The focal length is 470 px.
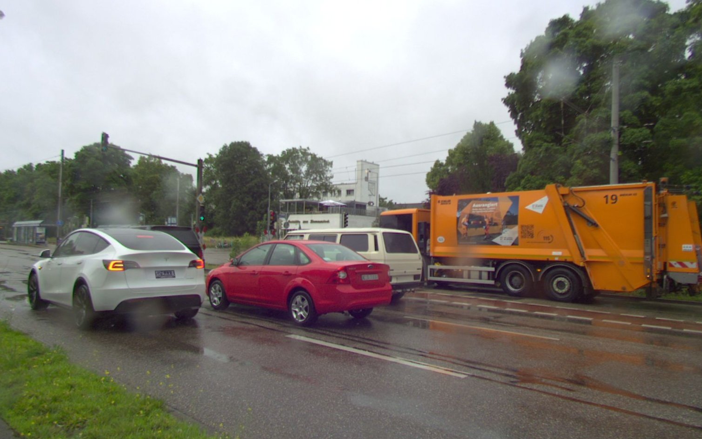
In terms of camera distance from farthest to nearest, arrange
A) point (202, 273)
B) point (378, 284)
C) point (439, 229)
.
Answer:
point (439, 229), point (378, 284), point (202, 273)

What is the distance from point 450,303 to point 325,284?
8.80 meters

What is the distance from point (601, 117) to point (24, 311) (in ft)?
90.1

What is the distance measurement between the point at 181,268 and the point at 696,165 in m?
29.8

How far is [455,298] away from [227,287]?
8.54 metres

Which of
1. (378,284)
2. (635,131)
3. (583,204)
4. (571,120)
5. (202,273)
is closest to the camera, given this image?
(202,273)

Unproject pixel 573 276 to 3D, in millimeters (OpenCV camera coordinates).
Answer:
(6256, 1567, 13225)

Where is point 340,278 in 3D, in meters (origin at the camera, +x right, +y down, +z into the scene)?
(-0.18, 0.95, 7.66)

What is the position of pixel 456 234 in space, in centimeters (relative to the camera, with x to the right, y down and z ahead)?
(353, 51, 1573)

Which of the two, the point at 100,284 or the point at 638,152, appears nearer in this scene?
the point at 100,284

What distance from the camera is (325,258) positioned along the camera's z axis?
7.93 metres

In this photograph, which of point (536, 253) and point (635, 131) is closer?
point (536, 253)

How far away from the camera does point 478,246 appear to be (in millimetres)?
15125

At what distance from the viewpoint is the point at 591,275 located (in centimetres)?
1306

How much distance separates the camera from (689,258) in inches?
461

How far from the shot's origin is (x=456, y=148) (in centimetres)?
6252

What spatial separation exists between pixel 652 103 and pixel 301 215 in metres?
58.0

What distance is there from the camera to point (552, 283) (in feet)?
44.1

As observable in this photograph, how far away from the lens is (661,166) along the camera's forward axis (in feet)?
91.1

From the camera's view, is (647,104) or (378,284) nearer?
(378,284)

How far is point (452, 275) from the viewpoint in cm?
1553

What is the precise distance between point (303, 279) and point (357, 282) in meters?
0.97

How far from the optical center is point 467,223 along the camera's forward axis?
1545cm
